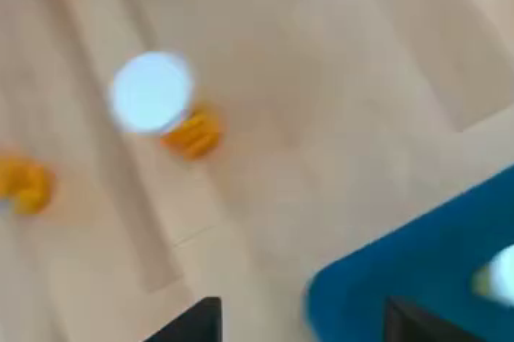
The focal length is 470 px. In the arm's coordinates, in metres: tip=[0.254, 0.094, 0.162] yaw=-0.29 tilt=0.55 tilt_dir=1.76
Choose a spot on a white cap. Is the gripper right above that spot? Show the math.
White cap: at (152, 86)
Where the gripper would land: (355, 300)
Offset right in the picture ≈ -0.098 m
Offset up in the picture ≈ 0.113 m
Picture right, in the arm's axes = (cos(yaw), sin(yaw)) = (cos(-0.29), sin(-0.29)) = (0.958, -0.286)
Picture up, in the arm's axes = (-sin(yaw), cos(yaw)) = (0.286, 0.958)
Move = offset right × picture right + offset up × picture up = -0.098 × (0.958, -0.286) + 0.113 × (0.286, 0.958) = (-0.062, 0.136) m
Target = tip + move = (0.254, 0.094) + (-0.062, 0.136) = (0.192, 0.230) m
Distance to move = √((-0.062)² + 0.136²) = 0.149 m
Lined up (within 0.02 m)? 0.149 ≥ 0.02, so no
